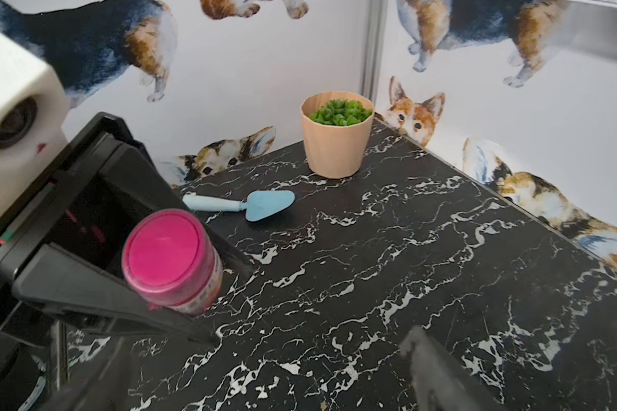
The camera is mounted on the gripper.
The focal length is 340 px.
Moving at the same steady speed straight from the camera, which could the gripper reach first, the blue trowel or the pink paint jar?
The pink paint jar
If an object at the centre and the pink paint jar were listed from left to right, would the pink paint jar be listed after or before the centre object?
Before
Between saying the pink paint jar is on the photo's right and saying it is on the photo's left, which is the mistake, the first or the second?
The first
